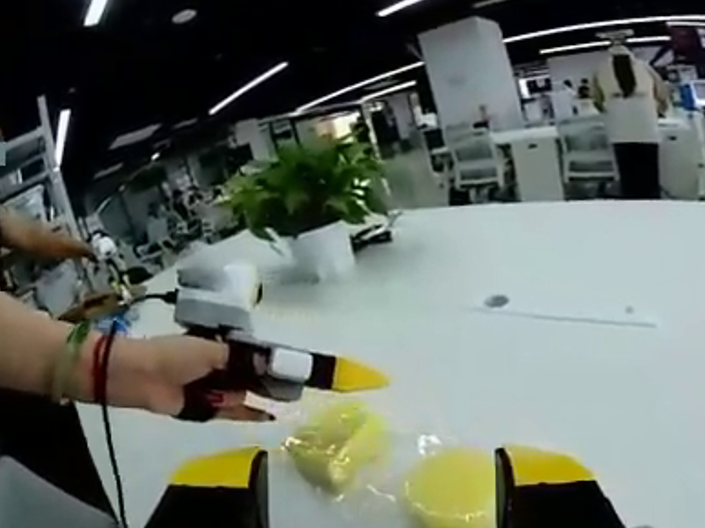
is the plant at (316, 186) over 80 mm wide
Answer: yes
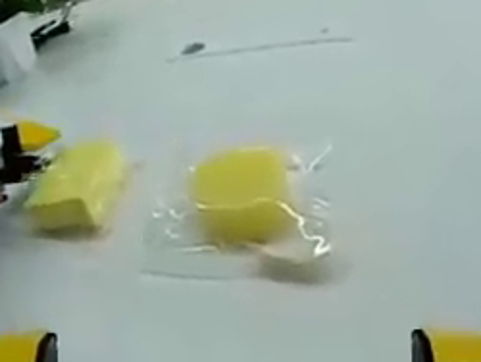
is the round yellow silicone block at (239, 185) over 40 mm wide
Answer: yes
